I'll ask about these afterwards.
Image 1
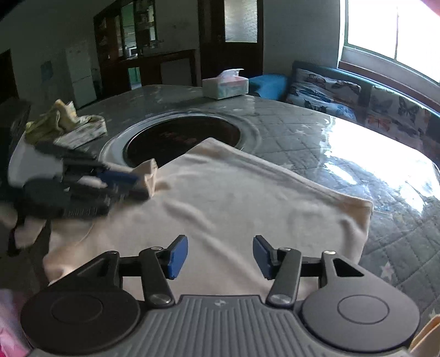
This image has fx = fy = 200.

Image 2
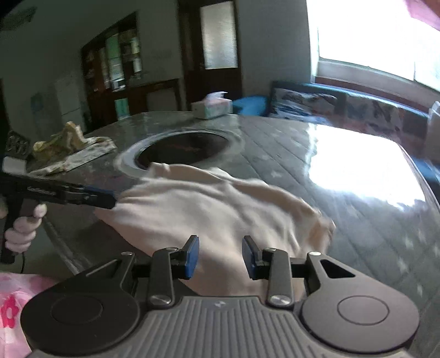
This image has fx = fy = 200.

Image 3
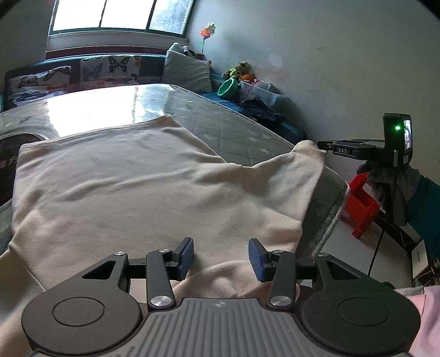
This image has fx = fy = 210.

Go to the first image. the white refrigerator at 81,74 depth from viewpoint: 293.3 centimeters.
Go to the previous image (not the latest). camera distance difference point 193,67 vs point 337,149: 201.1 centimeters.
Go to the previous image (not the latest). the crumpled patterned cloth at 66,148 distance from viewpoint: 53.1 centimeters.
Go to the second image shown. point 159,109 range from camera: 286.0 centimeters.
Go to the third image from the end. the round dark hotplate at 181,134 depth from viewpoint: 39.8 centimeters.
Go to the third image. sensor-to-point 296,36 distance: 152.7 centimeters.
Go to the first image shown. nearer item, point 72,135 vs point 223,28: Point 72,135.
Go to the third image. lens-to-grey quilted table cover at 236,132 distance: 43.0 centimeters.
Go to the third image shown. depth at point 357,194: 144.9 centimeters.
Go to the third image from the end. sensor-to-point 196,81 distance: 245.3 centimeters.
